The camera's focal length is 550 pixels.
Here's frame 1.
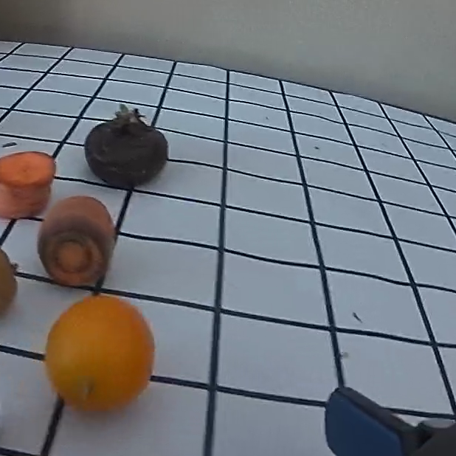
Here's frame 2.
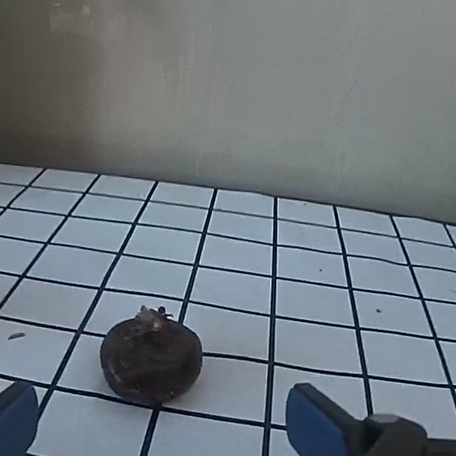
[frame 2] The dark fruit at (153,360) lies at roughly 22.2 centimeters from the camera.
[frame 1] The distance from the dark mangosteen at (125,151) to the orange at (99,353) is 14.6 centimeters.
